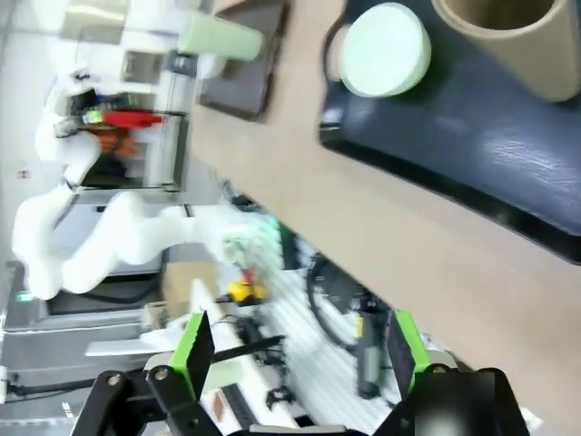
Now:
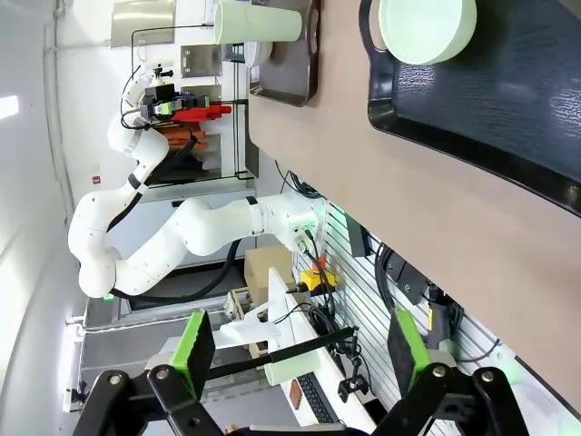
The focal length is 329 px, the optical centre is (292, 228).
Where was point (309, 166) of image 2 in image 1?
[253, 179]
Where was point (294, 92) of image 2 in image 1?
[243, 107]
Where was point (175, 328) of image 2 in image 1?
[94, 336]
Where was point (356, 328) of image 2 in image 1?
[283, 337]
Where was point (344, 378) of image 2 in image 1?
[271, 388]
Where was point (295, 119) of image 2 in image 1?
[241, 133]
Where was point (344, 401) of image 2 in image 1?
[271, 411]
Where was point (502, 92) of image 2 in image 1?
[440, 125]
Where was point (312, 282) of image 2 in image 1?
[241, 292]
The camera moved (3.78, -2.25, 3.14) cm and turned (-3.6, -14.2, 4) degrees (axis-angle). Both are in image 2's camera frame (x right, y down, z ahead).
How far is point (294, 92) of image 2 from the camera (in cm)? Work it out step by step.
Match in image 1: (243, 107)
Lens distortion: too large to triangulate
Depth ≈ 64.0 cm
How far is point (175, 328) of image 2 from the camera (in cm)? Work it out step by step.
Match in image 1: (94, 336)
Lens distortion: too large to triangulate
Depth ≈ 353.2 cm
